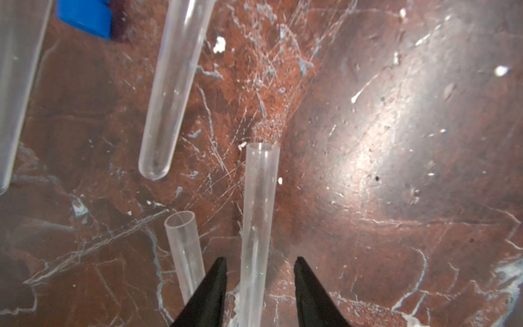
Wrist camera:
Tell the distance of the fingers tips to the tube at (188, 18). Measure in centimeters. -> Roughly 11.2cm.
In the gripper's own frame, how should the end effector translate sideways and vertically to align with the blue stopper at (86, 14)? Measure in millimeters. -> Shift 66mm left and 103mm up.
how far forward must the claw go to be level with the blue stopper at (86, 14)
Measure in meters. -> 0.023m from the fingertips.
